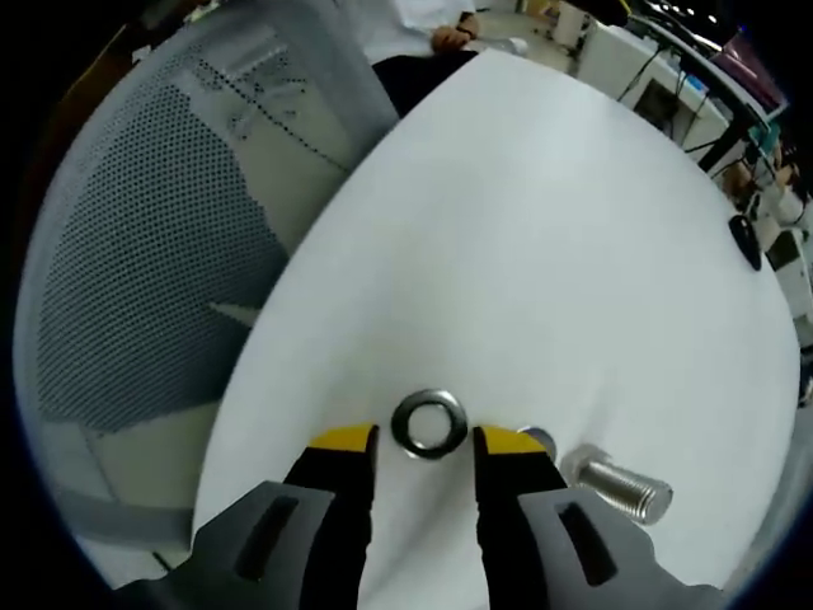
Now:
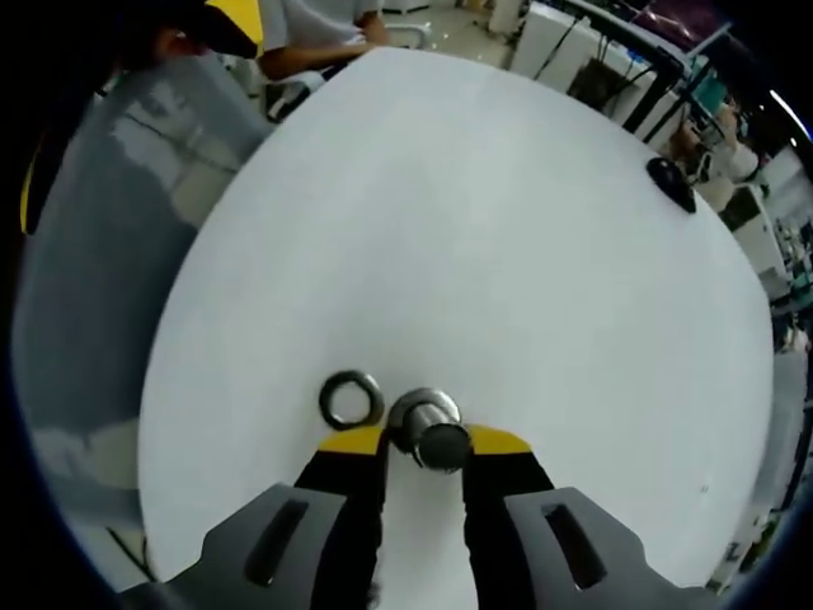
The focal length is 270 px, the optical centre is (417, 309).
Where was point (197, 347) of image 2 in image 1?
[320, 386]
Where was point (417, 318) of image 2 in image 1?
[592, 376]
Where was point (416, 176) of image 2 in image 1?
[583, 218]
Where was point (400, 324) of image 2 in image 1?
[579, 382]
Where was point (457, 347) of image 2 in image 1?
[617, 405]
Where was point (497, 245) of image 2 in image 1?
[647, 307]
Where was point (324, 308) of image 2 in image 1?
[509, 359]
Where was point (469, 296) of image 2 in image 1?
[629, 357]
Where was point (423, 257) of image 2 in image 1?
[599, 313]
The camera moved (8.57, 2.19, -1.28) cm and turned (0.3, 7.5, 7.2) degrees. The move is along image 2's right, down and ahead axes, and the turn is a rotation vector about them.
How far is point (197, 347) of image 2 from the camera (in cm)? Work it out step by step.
In image 1: (320, 386)
Lens distortion: too large to triangulate
Depth by eye ~ 13.4 cm
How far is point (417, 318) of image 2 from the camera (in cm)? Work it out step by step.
In image 1: (592, 376)
Lens distortion: too large to triangulate
Depth by eye ~ 15.0 cm
